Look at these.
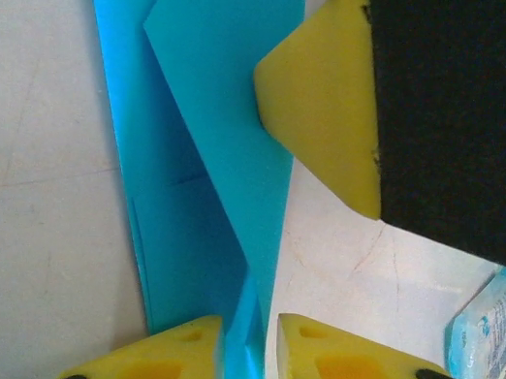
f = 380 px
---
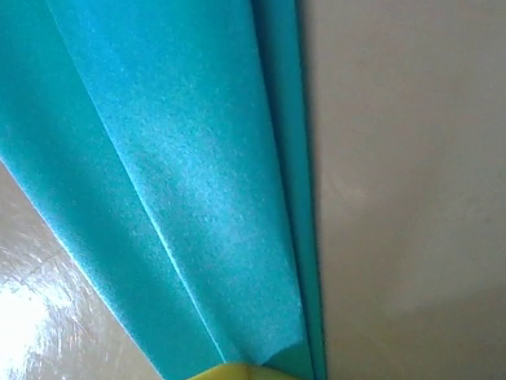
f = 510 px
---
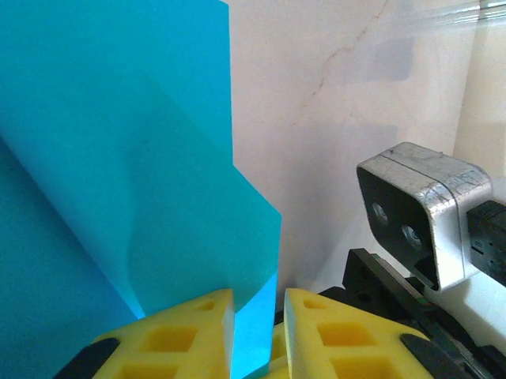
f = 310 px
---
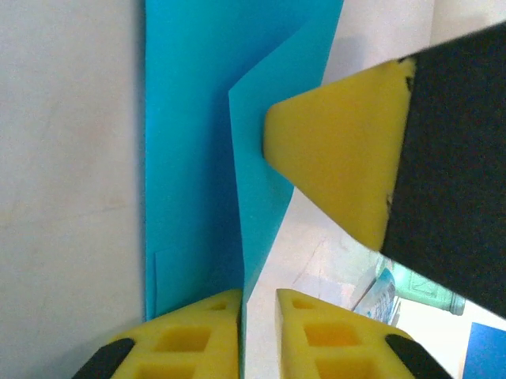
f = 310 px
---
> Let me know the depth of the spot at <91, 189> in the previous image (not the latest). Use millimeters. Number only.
66
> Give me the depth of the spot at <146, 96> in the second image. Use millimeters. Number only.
78
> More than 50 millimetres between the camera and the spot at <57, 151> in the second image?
Yep.
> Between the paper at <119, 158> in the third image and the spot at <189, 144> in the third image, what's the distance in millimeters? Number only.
17
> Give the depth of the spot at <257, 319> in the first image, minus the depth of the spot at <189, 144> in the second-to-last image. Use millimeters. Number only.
29
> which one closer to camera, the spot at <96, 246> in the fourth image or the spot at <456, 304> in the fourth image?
spot at <96, 246> in the fourth image
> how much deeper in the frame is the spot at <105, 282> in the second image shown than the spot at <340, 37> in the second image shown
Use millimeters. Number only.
41
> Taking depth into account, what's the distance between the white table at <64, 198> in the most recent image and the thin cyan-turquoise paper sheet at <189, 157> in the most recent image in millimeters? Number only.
31
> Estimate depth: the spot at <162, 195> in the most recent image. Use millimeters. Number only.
74
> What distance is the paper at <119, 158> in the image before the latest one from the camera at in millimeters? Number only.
68
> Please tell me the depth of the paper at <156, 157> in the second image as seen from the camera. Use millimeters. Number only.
81
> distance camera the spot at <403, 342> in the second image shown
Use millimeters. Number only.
72
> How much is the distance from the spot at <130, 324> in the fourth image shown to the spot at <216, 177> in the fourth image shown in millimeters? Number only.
43
